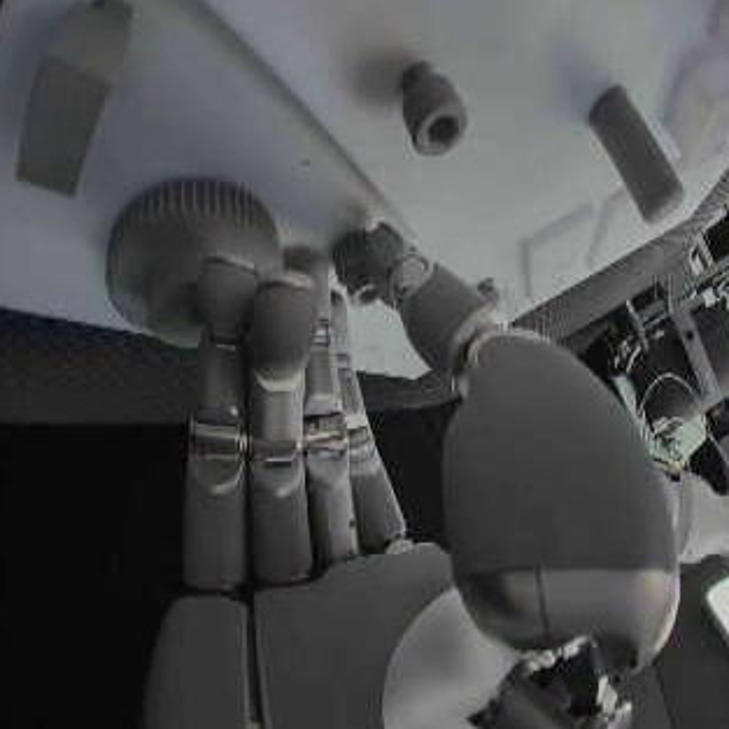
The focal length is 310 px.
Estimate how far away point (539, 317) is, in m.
0.394
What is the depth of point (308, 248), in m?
0.120
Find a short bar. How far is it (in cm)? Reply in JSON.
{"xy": [632, 152], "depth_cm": 7.8}
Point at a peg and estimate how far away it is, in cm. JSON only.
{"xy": [434, 110], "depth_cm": 5.4}
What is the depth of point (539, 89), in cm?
7.8
